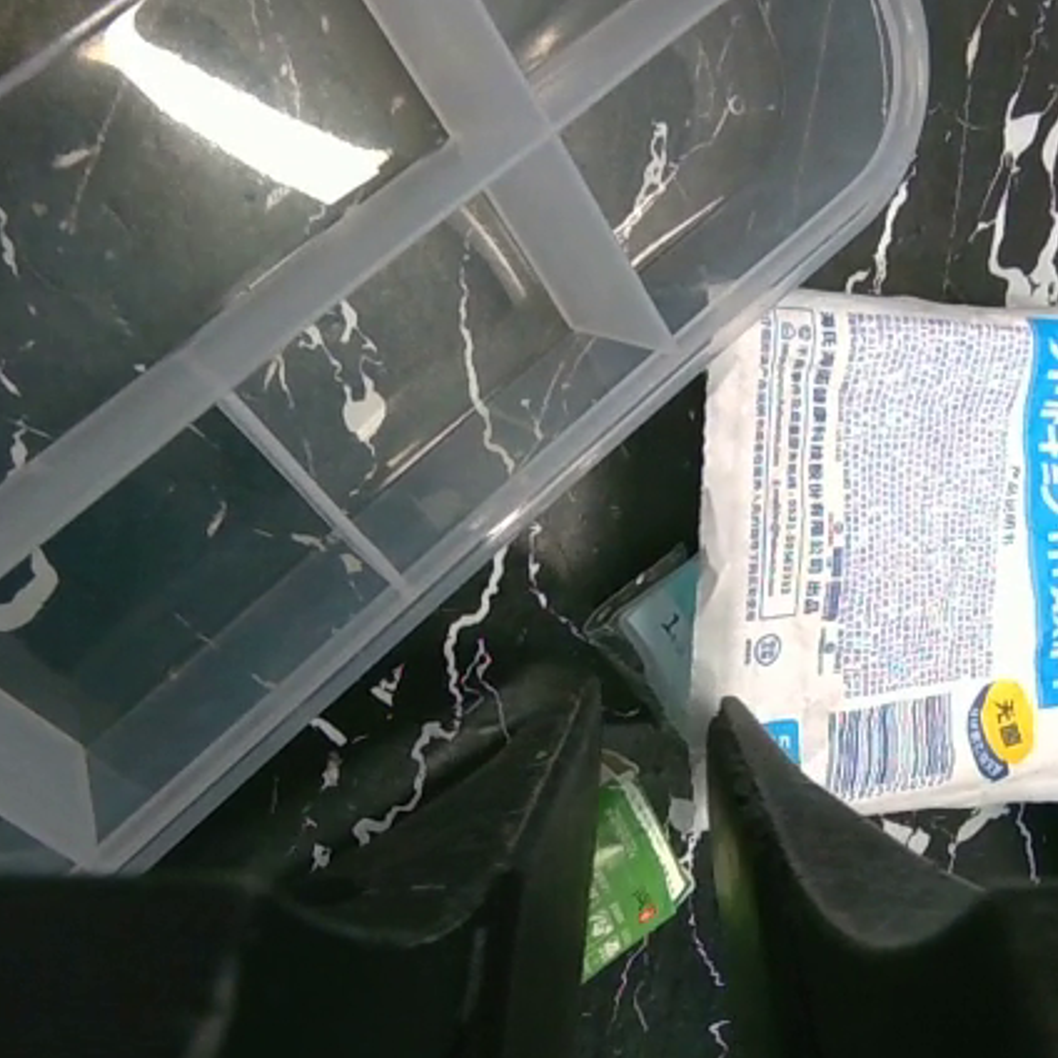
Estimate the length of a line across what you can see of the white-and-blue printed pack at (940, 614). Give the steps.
True span ≈ 8.4 cm
Endpoints: (937, 805), (945, 309)
Apparent span = √((945 - 937)² + (805 - 309)²) = 496 px
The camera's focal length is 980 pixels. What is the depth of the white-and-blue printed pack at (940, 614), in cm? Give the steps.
Depth = focal length · true span / apparent span = 980 · 8.4 / 496 = 16.6 cm
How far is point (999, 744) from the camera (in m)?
0.176
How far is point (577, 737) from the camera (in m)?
0.121
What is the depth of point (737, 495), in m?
0.140
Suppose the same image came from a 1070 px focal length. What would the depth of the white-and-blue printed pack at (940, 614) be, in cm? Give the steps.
Depth = focal length · true span / apparent span = 1070 · 8.4 / 496 = 18.1 cm
